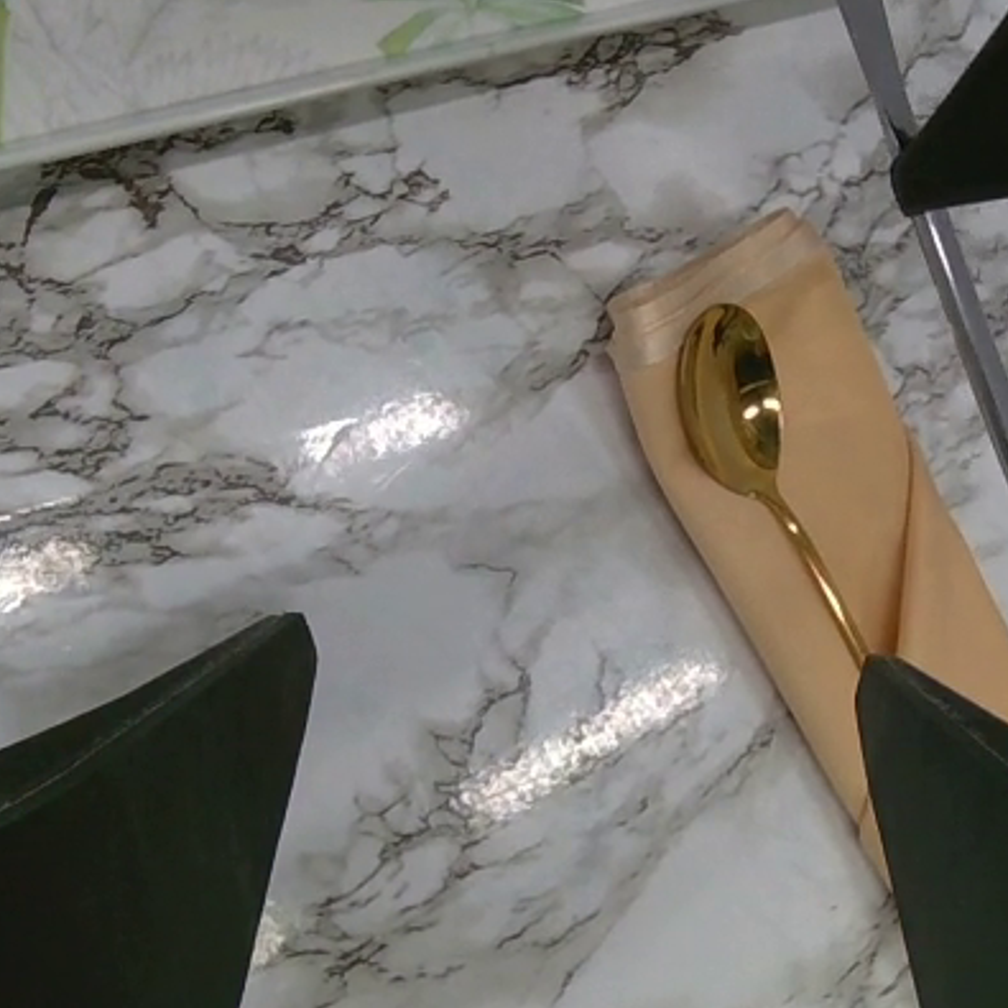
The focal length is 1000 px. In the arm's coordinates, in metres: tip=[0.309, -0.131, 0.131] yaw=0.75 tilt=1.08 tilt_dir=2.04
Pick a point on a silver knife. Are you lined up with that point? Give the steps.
Silver knife: pixel (983, 353)
Spot straight below the gripper: (385, 686)
Gap right in the picture: about 0.138 m
Gap up in the picture: about 0.086 m
Picture right, in the arm's axes = (cos(yaw), sin(yaw)) = (cos(0.75), sin(0.75)) = (0.732, 0.682)
Picture up, in the arm's axes = (-sin(yaw), cos(yaw)) = (-0.682, 0.732)
Move = gap right * picture right + gap up * picture up = 0.138 * (0.732, 0.682) + 0.086 * (-0.682, 0.732) = (0.042, 0.157) m
New position = tip + move = (0.309, -0.131) + (0.042, 0.157) = (0.351, 0.026) m
Distance to move = sqrt(0.042^2 + 0.157^2) = 0.163 m
Lined up (within 0.02 m)? 0.163 >= 0.02, so no
